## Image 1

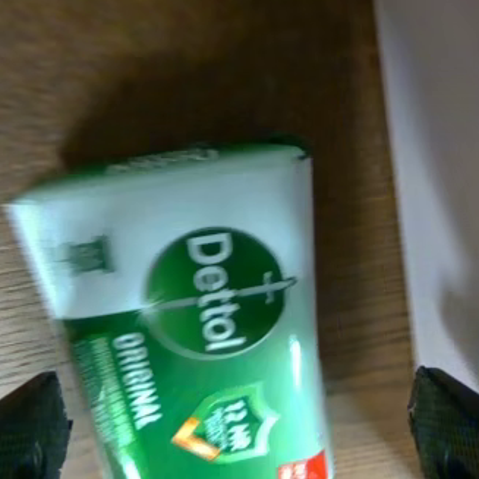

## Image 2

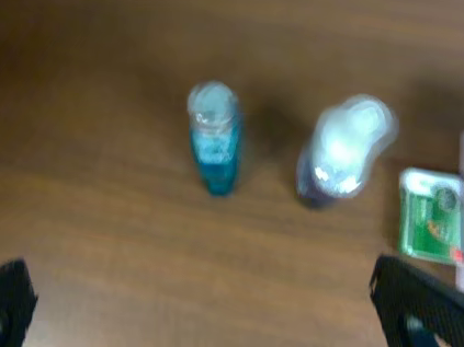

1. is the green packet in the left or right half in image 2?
right
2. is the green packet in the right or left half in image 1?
left
